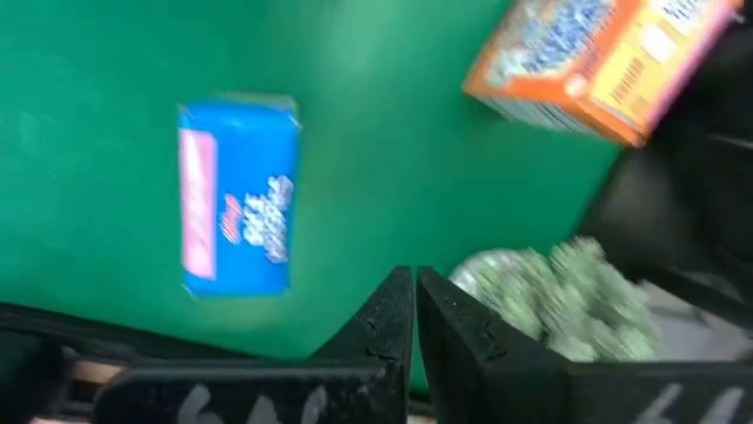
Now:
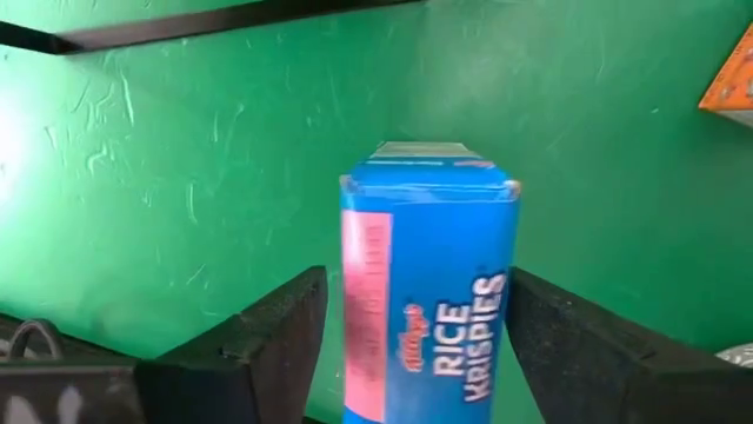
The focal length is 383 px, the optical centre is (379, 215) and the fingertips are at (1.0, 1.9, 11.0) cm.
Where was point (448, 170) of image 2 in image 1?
[252, 108]
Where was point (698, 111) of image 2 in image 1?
[463, 94]
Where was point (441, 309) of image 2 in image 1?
[247, 196]
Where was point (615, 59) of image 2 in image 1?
[412, 47]
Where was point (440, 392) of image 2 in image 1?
[252, 256]
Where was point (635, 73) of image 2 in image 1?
[425, 59]
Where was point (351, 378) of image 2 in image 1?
[189, 244]
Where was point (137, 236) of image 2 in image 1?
out of view
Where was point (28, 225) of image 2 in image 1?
out of view
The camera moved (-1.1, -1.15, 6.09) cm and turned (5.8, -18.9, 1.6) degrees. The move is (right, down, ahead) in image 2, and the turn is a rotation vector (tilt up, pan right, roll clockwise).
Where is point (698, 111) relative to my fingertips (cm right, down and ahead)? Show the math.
In image 1: (463, 94)
Lens distortion: small
With the camera's turn undone = (463, 94) rotated by (-5.8, 18.9, -1.6) degrees = (603, 118)
Parallax in x = 603 - 698 = -95 px
Pixels from centre = 603 - 379 = 224 px
Depth = (focal length · move right - pixels from centre · move ahead) / parallax = (383 · (-1.1) - 224 · 6.09) / (-95) = (-421.3 - 1364.16) / (-95) = -1785.46 / (-95) = 18.8 cm
Right of the camera ≈ 15.9 cm
Down from the camera ≈ -5.2 cm
Offset = (right, down, depth) - fingertips = (15.9, -5.2, 18.8) - (1.0, 1.9, 11.0) = (14.9, -7.1, 7.8) cm
Between the fingers? no
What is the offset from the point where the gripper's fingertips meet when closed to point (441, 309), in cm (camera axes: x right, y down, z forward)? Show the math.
In image 1: (247, 196)
Lens distortion: small
With the camera's turn undone = (247, 196) rotated by (-5.8, 18.9, -1.6) degrees = (378, 237)
Parallax in y = 237 - 309 = -72 px
Pixels from centre = 237 - 215 = 22 px
Depth = (focal length · move down - pixels from centre · move ahead) / parallax = (383 · (-1.15) - 22 · 6.09) / (-72) = (-440.45 - 133.98) / (-72) = -574.43 / (-72) = 8.0 cm
Right of the camera = (x - centre x) · depth / focal length = (441 - 379) · 8.0 / 383 = 1.3 cm
Down from the camera = (y - centre y) · depth / focal length = (309 - 215) · 8.0 / 383 = 2.0 cm
Offset = (right, down, depth) - fingertips = (1.3, 2.0, 8.0) - (1.0, 1.9, 11.0) = (0.3, 0.1, -3.0) cm
Between the fingers? maybe
